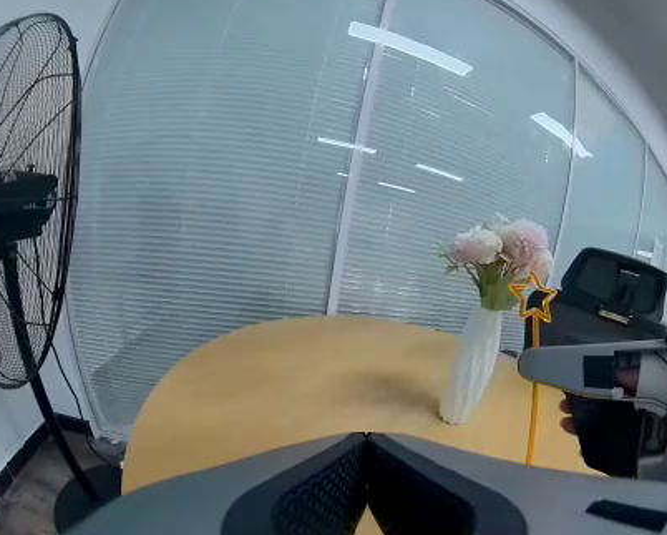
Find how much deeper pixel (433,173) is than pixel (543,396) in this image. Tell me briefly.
Close to 0.442 m.
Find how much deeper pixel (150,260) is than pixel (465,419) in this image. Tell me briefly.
Close to 0.473 m.
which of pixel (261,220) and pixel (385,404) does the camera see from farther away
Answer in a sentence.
I'd go with pixel (261,220).
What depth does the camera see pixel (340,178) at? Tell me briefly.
Somewhere near 0.857 m.
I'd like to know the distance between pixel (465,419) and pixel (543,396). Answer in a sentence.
It's about 0.325 m.
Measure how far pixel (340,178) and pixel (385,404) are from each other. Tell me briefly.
Estimated: 0.721 m.
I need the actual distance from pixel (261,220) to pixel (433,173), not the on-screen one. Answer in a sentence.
The distance is about 0.641 m.
